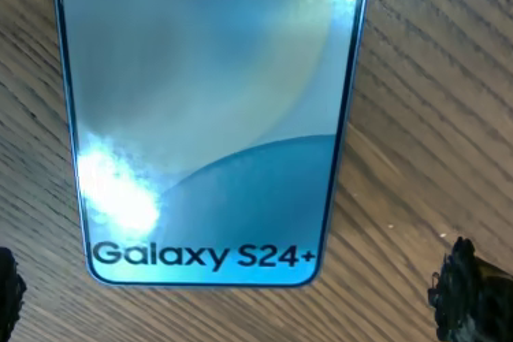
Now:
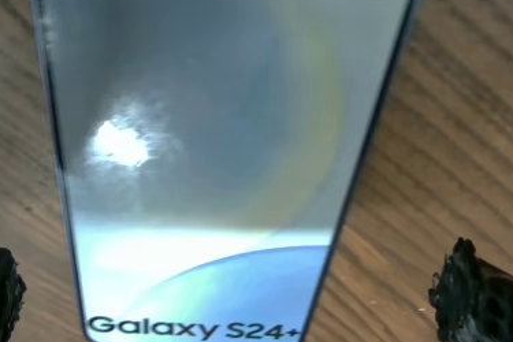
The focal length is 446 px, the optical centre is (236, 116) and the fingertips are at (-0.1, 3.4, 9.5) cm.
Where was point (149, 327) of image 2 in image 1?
[157, 255]
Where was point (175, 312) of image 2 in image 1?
[183, 233]
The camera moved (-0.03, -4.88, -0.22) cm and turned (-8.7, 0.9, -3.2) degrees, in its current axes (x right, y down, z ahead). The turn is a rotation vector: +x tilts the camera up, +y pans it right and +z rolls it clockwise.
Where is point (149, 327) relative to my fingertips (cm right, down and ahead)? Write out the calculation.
In image 1: (157, 255)
Lens distortion: small
Without the rotation = (157, 255) rotated by (8.7, -0.9, 3.2) degrees = (147, 179)
Parallax in y = 179 - 327 = -148 px
Pixels from centre = 179 - 116 = 63 px
Depth = (focal length × move down - pixels from centre × move ahead) / parallax = (446 × (-4.88) - 63 × (-0.22)) / (-148) = (-2176.48 - (-13.86)) / (-148) = -2162.62 / (-148) = 14.6 cm
Right of the camera = (x - centre x) × depth / focal length = (149 - 236) × 14.6 / 446 = -2.8 cm
Down from the camera = (y - centre y) × depth / focal length = (327 - 116) × 14.6 / 446 = 6.9 cm
Offset = (right, down, depth) - fingertips = (-2.8, 6.9, 14.6) - (-0.1, 3.4, 9.5) = (-2.7, 3.5, 5.1) cm
Is that point where the fingertips would close? no
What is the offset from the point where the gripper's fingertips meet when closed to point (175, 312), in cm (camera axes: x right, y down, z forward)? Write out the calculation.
In image 1: (183, 233)
Lens distortion: small
Without the rotation = (183, 233) rotated by (8.7, -0.9, 3.2) degrees = (173, 160)
Parallax in y = 160 - 312 = -152 px
Pixels from centre = 160 - 116 = 44 px
Depth = (focal length × move down - pixels from centre × move ahead) / parallax = (446 × (-4.88) - 44 × (-0.22)) / (-152) = (-2176.48 - (-9.68)) / (-152) = -2166.8 / (-152) = 14.3 cm
Right of the camera = (x - centre x) × depth / focal length = (175 - 236) × 14.3 / 446 = -2.0 cm
Down from the camera = (y - centre y) × depth / focal length = (312 - 116) × 14.3 / 446 = 6.3 cm
Offset = (right, down, depth) - fingertips = (-2.0, 6.3, 14.3) - (-0.1, 3.4, 9.5) = (-1.9, 2.9, 4.8) cm
Is that point where the fingertips would close? no
